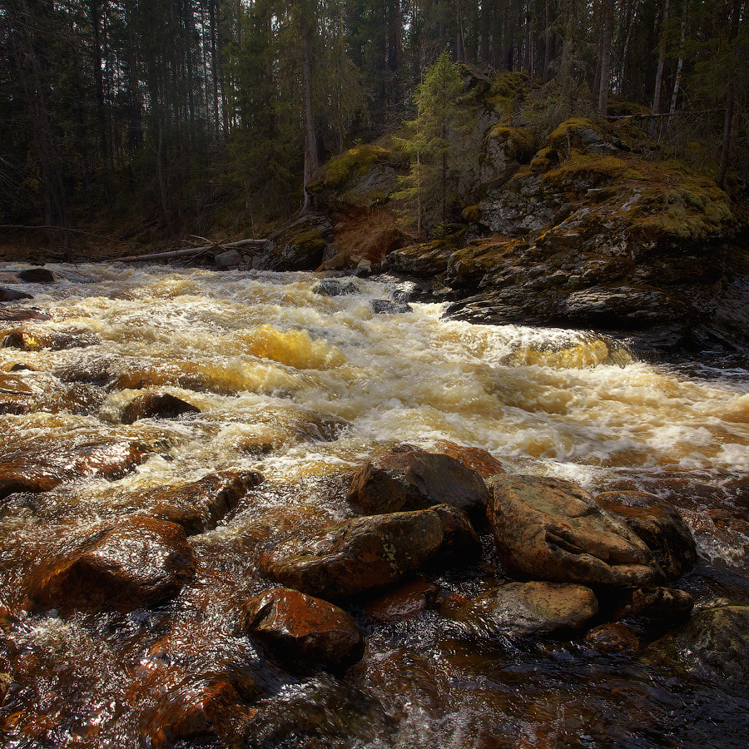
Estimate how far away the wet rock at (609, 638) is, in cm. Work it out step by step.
Edge pixels: (585, 639), (638, 639)
Real span ≈ 33.4 cm
Span in pixels = 638 − 585 = 53 px
Focal length ≈ 460 px
Distance from the camera = focal length × real span / span in pixels = 460 × 33.4 / 53 = 289.9 cm
